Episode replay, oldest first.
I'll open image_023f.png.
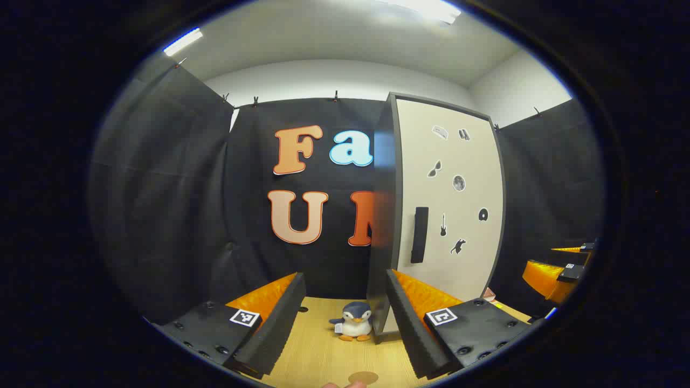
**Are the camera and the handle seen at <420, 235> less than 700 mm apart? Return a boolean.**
True

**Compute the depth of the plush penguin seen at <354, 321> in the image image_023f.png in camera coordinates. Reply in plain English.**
Relative to the camera, the plush penguin seen at <354, 321> in the image image_023f.png sits at a depth of 429 mm.

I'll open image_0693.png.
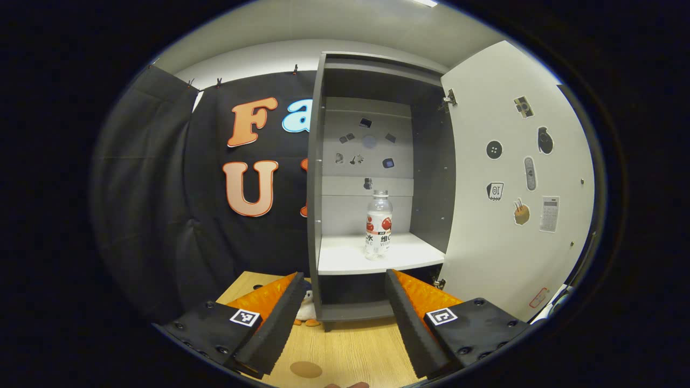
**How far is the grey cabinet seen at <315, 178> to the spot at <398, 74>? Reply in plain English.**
The distance of the grey cabinet seen at <315, 178> from the spot at <398, 74> is about 389 mm.

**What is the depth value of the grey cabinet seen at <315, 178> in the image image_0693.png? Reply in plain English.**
The grey cabinet seen at <315, 178> in the image image_0693.png has a depth from the camera of 331 mm.

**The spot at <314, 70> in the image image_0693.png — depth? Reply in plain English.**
Measured from the camera, the spot at <314, 70> in the image image_0693.png is 793 mm away.

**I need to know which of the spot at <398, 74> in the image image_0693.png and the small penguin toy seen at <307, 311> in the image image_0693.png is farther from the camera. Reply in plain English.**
Between the spot at <398, 74> in the image image_0693.png and the small penguin toy seen at <307, 311> in the image image_0693.png, the one lying at greater depth is the small penguin toy seen at <307, 311> in the image image_0693.png.

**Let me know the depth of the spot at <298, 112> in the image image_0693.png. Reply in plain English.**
The z-distance from the camera to the spot at <298, 112> in the image image_0693.png is 797 mm.

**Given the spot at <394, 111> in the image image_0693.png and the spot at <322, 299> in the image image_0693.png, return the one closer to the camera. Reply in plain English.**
When the spot at <394, 111> in the image image_0693.png and the spot at <322, 299> in the image image_0693.png are compared by distance to the camera, the closer is the spot at <322, 299> in the image image_0693.png.

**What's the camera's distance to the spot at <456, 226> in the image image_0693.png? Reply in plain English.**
The spot at <456, 226> in the image image_0693.png is at a depth of 358 mm.

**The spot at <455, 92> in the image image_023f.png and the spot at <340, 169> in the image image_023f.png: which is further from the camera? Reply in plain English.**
Of the spot at <455, 92> in the image image_023f.png and the spot at <340, 169> in the image image_023f.png, the one sitting further away is the spot at <455, 92> in the image image_023f.png.

